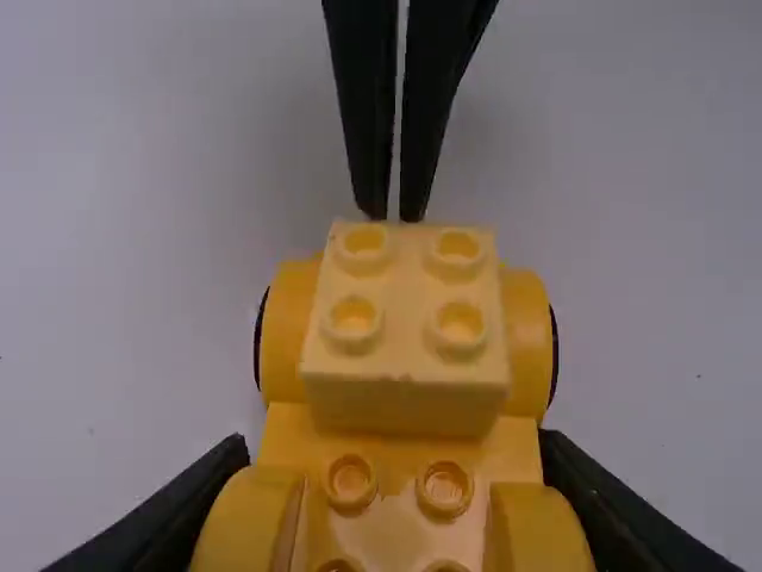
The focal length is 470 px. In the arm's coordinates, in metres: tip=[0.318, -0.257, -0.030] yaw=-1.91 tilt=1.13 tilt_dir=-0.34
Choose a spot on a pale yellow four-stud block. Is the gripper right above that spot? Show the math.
Pale yellow four-stud block: pixel (404, 323)
Going straight down, the gripper lands at: (393, 459)
Gap right in the picture ≈ 0.003 m
Gap up in the picture ≈ 0.010 m
Picture right, in the arm's axes = (cos(yaw), sin(yaw)) = (cos(-1.91), sin(-1.91)) = (-0.333, -0.943)
Picture up, in the arm's axes = (-sin(yaw), cos(yaw)) = (0.943, -0.333)
Move = gap right × picture right + gap up × picture up = 0.003 × (-0.333, -0.943) + 0.010 × (0.943, -0.333) = (0.008, -0.006) m
Target = tip + move = (0.318, -0.257) + (0.008, -0.006) = (0.326, -0.263) m
Distance to move = √(0.008² + (-0.006)²) = 0.010 m
Lined up (within 0.02 m)? 0.010 < 0.02, so yes
